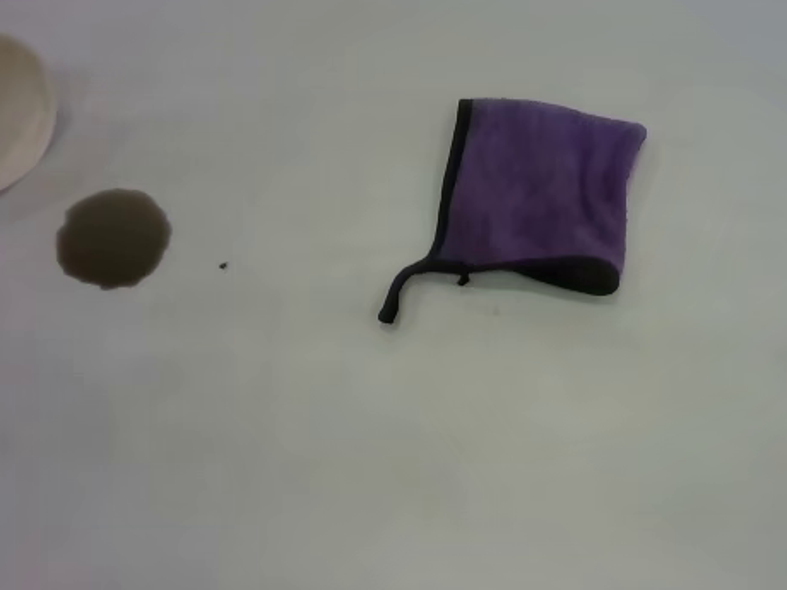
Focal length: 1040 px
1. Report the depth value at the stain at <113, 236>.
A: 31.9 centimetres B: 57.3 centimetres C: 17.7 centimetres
B
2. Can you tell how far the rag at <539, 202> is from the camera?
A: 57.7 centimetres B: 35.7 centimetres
A
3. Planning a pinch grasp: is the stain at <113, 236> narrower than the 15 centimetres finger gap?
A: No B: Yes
B
